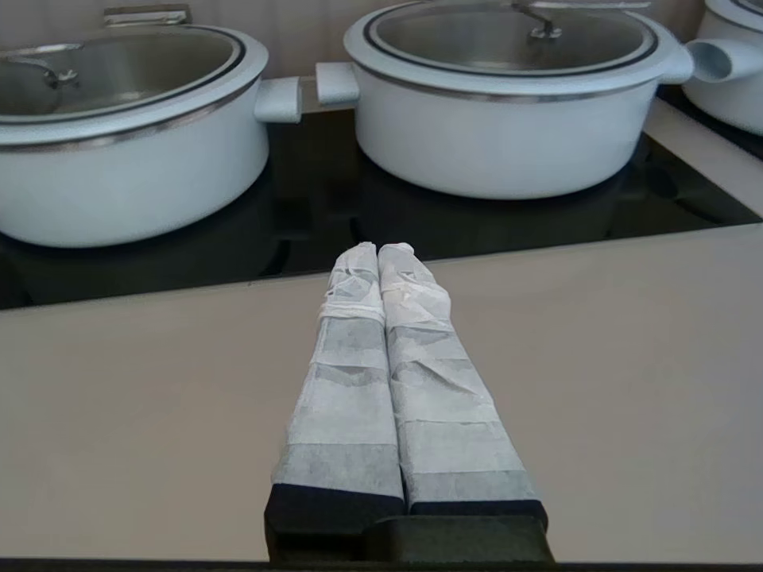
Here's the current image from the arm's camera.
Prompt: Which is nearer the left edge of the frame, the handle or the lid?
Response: the handle

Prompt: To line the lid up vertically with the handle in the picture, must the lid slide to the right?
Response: no

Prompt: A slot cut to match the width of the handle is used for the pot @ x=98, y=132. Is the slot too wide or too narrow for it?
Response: too narrow

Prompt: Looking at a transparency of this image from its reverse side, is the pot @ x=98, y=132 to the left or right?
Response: right

